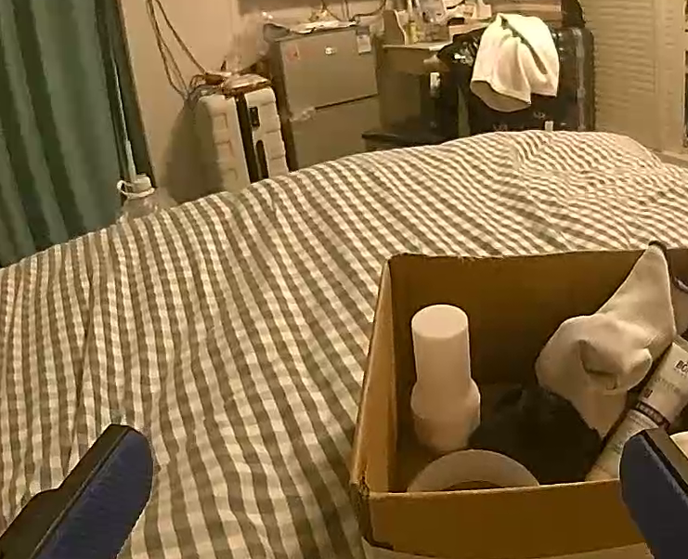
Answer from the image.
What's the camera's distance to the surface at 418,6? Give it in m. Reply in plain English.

The z-distance from the camera to the surface at 418,6 is 2.47 meters.

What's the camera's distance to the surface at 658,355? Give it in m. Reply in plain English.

The z-distance from the camera to the surface at 658,355 is 0.31 meters.

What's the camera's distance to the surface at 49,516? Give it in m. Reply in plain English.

The z-distance from the camera to the surface at 49,516 is 0.08 meters.

